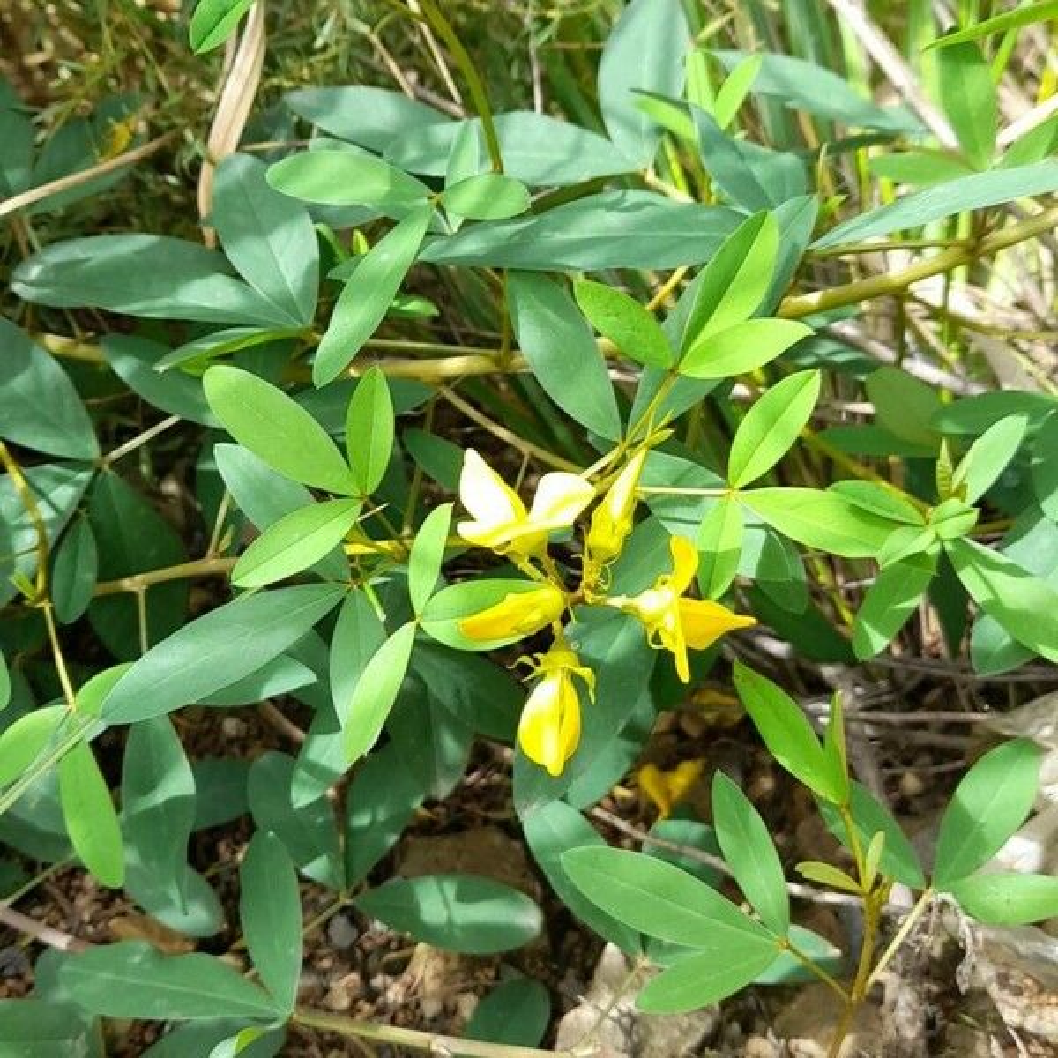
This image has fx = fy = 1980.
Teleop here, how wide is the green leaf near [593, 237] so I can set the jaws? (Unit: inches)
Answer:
~0.7 inches
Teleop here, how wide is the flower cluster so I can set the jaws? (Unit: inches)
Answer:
~1.9 inches
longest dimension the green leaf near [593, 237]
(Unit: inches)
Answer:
~2.8 inches
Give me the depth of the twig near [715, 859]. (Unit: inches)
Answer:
~19.3 inches
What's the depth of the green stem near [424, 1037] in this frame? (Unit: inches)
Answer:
~18.5 inches
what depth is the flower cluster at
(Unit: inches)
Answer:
~15.6 inches
